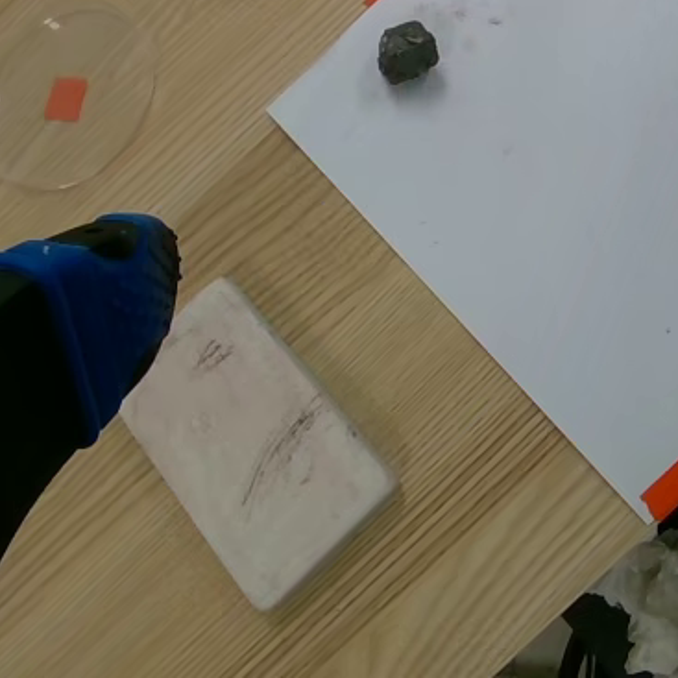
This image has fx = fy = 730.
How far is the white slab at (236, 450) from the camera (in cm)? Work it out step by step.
Real size ≈ 6.3 cm
Opposite edges: (179, 499), (317, 382)
Size in the image = sqrt((317 - 179)^2 + (499 - 382)^2) = 181 px
Depth = focal length * real size / size in the image = 730 * 6.3 / 181 = 25.4 cm
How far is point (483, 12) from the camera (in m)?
0.286
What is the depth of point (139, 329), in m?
0.103
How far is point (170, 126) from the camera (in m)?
0.312
